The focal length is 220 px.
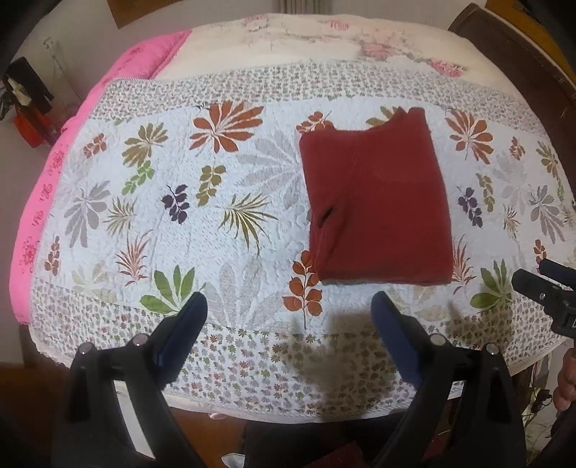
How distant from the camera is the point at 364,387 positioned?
0.269 meters

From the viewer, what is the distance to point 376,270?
279mm

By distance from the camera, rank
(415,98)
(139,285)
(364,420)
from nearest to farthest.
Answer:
1. (364,420)
2. (139,285)
3. (415,98)

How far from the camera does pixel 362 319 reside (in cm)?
29.4

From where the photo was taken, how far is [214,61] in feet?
1.715

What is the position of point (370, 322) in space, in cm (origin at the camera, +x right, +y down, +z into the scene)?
(12.1, 12.6, 29.2)

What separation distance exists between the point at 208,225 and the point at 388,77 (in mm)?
549

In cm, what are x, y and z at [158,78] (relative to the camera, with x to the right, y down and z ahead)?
(-46.0, -55.7, 52.5)

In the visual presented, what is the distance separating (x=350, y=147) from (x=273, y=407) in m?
0.439

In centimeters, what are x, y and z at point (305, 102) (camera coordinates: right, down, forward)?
(3.8, -30.2, 43.1)

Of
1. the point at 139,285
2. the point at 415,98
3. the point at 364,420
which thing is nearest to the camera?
the point at 364,420

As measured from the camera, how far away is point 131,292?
322 millimetres

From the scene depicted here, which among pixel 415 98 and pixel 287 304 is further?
pixel 415 98

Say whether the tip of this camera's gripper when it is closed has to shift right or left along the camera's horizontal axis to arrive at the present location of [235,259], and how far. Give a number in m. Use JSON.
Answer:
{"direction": "left", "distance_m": 0.080}

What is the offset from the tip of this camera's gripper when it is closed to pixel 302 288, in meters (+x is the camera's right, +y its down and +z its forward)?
(0.020, 0.040, 0.180)

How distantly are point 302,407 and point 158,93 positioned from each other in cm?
83.0

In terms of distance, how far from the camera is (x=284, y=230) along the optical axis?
345 mm

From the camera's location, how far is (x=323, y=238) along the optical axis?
280 mm

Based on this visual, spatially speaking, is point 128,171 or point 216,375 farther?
point 128,171

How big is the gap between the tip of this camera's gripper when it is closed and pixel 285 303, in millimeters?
183

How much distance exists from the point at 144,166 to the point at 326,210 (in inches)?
15.96

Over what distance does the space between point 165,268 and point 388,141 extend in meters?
0.443

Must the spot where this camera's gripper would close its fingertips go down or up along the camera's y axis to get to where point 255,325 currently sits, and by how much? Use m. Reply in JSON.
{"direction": "down", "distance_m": 0.092}

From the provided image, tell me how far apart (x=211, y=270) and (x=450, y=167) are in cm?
49.6

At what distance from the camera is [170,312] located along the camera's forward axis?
0.315 meters

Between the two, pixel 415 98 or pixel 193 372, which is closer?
pixel 193 372

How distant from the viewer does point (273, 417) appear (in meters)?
0.274
